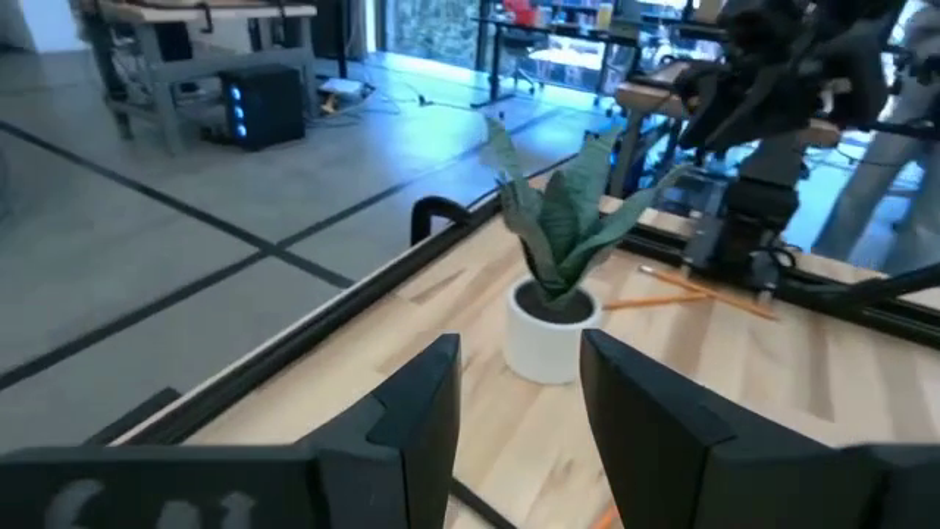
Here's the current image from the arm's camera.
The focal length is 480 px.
The lateral correction needed for the white pot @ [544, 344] is to the right.
The potted plant sits 0.340 m from the gripper's fingertips.
Along where the gripper points, the separation between its tips and the white pot is 0.315 m.
